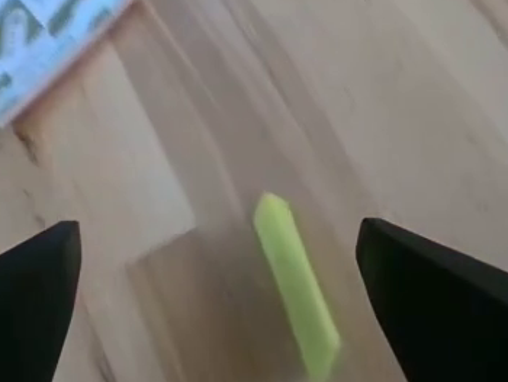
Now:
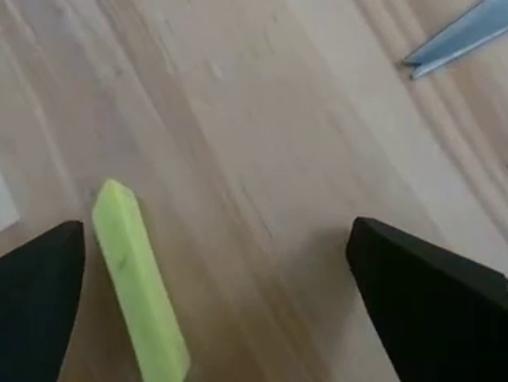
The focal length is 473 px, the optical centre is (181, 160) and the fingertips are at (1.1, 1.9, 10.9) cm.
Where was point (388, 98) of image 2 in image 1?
out of view
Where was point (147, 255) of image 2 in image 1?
[300, 253]
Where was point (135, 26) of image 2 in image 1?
[280, 59]
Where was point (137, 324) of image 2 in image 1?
[295, 308]
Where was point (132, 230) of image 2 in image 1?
[287, 233]
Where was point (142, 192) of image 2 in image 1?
[295, 202]
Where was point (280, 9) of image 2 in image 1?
[411, 33]
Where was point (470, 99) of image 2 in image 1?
out of view
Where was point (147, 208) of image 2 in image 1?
[299, 215]
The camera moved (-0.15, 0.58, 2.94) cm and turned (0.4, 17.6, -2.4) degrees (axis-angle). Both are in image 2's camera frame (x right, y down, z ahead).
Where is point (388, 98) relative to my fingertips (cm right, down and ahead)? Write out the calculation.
In image 1: out of view, so can't triangulate
Estimated depth ≈ 11.8 cm
Right of the camera = (x - centre x) * depth / focal length = (388 - 181) * 11.8 / 473 = 5.2 cm
Down from the camera = (y - centre y) * depth / focal length = (98 - 160) * 11.8 / 473 = -1.5 cm
Offset = (right, down, depth) - fingertips = (5.2, -1.5, 11.8) - (1.1, 1.9, 10.9) = (4.1, -3.4, 0.9) cm
Between the fingers? no
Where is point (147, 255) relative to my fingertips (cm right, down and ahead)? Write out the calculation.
In image 1: (300, 253)
Lens distortion: small
Without the rotation = (300, 253) rotated by (-0.4, -17.6, 2.4) degrees = (148, 256)
Disparity in x = 148 - 147 = 1 px, too small to triangulate
Estimated depth ≈ 11.4 cm
Right of the camera = (x - centre x) * depth / focal length = (147 - 181) * 11.4 / 473 = -0.8 cm
Down from the camera = (y - centre y) * depth / focal length = (255 - 160) * 11.4 / 473 = 2.3 cm
Offset = (right, down, depth) - fingertips = (-0.8, 2.3, 11.4) - (1.1, 1.9, 10.9) = (-1.9, 0.4, 0.5) cm
Between the fingers? yes
